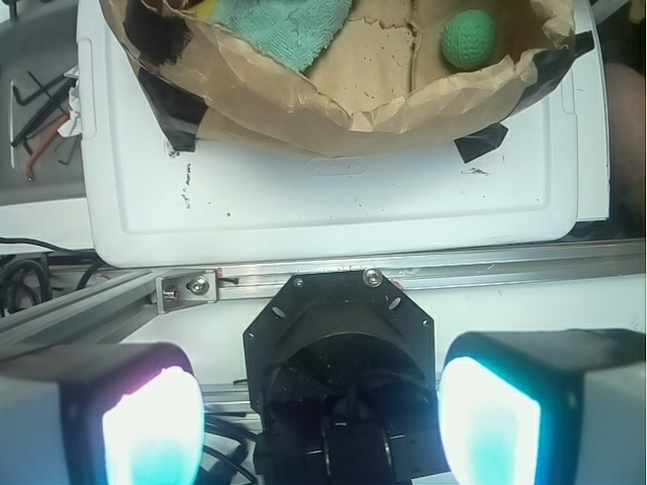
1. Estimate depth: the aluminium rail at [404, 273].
276 mm
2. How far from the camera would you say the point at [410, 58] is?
262 mm
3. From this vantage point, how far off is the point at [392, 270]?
276 mm
